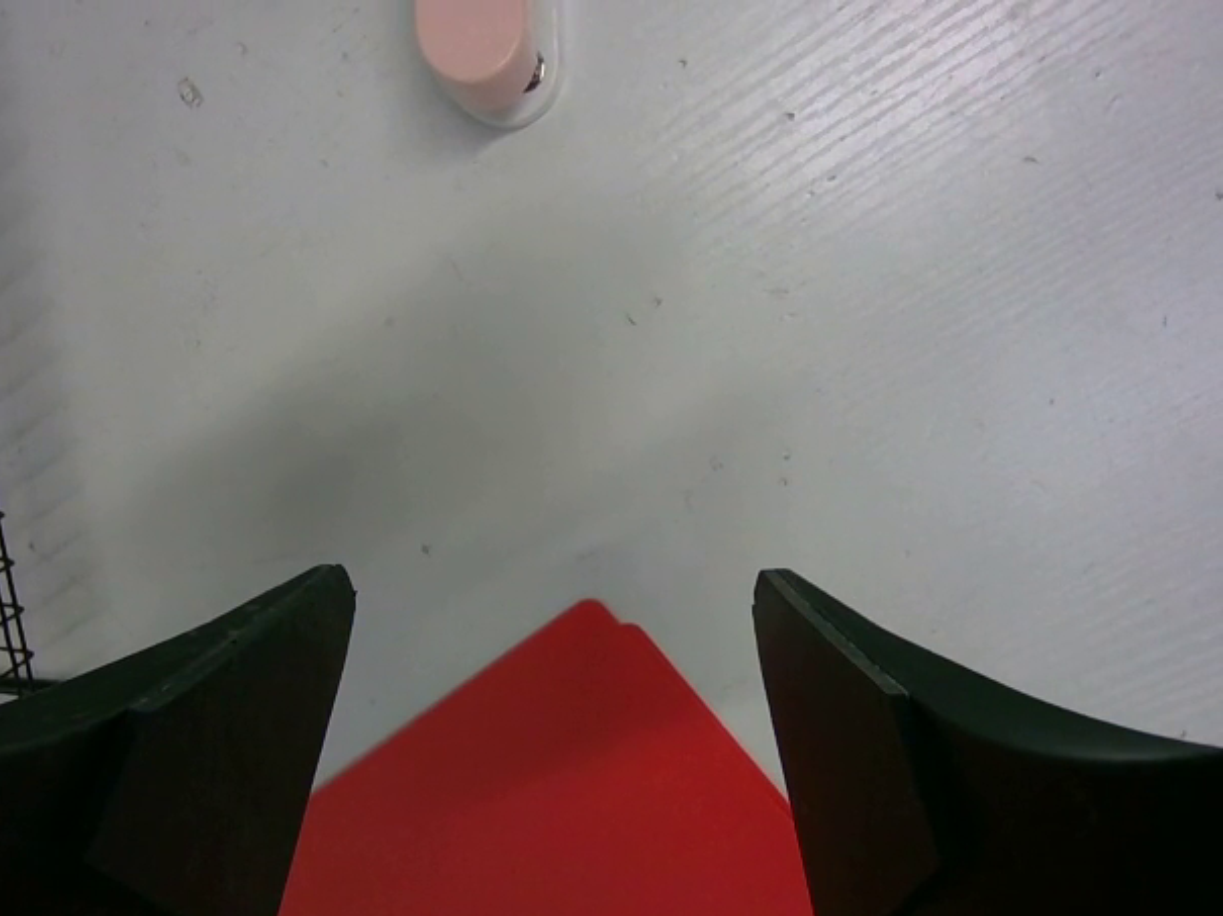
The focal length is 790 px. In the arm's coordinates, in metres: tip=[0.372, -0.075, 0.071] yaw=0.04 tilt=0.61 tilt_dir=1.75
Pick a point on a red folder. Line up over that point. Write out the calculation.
Red folder: at (569, 817)
Where the gripper would land: (585, 484)
Offset right in the image: about -0.006 m
Offset up in the image: about -0.110 m
Image right, in the arm's axes = (cos(yaw), sin(yaw)) = (cos(0.04), sin(0.04)) = (0.999, 0.040)
Image up, in the arm's axes = (-sin(yaw), cos(yaw)) = (-0.040, 0.999)
Move = offset right * image right + offset up * image up = -0.006 * (0.999, 0.040) + (-0.110) * (-0.040, 0.999) = (-0.002, -0.110) m
Goal = tip + move = (0.372, -0.075) + (-0.002, -0.110) = (0.370, -0.185) m
Distance to move = sqrt((-0.002)^2 + (-0.110)^2) = 0.110 m
Lined up before moving (within 0.02 m)? 0.110 >= 0.02, so no
